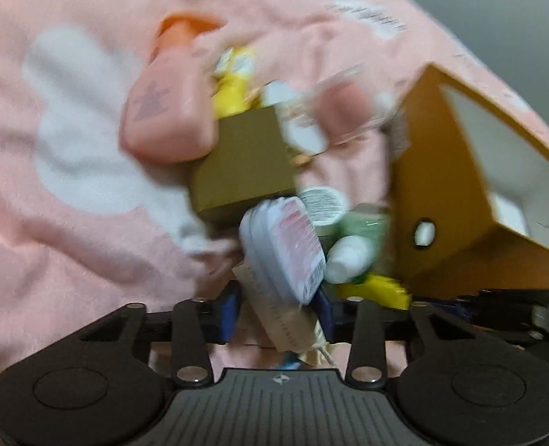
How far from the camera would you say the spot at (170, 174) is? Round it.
Roughly 6in

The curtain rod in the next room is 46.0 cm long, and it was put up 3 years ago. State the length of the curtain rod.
46.0 cm

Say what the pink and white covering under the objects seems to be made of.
It seems to be made of soft fabric, like a blanket or bedsheet.

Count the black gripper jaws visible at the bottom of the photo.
There are two black gripper jaws.

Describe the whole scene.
A black gripper reaches over a rumpled pink and white cloth with a pile of small items on it. The pile includes a pink bottle with an orange top, a brownish box, and several white, green and yellow items. A larger open brown box with a pale interior stands on the right.

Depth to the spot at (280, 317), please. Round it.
Roughly 5in

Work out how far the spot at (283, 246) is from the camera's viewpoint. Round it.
Roughly 5in

